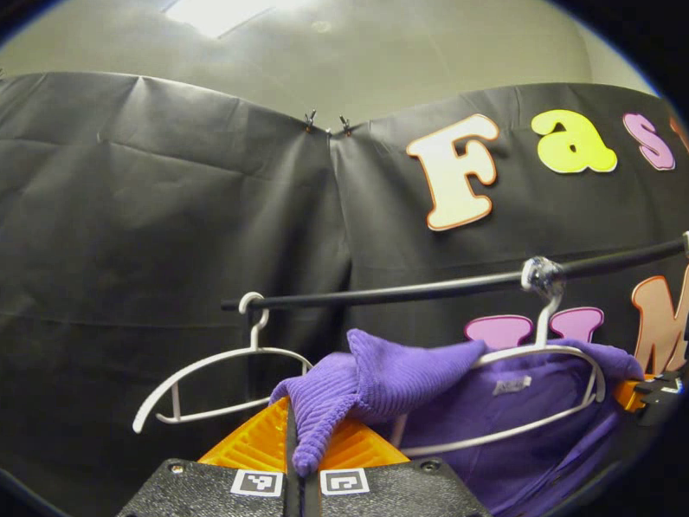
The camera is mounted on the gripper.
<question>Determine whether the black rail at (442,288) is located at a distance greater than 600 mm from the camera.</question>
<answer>No.</answer>
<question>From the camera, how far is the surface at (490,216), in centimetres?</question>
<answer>56.8 cm.</answer>
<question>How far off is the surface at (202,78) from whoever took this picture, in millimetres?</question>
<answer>597 mm.</answer>
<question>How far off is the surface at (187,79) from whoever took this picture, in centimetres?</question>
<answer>55.2 cm.</answer>
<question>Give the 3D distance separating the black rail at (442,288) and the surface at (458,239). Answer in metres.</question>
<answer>0.403 m.</answer>
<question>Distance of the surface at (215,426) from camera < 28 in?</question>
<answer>Yes.</answer>
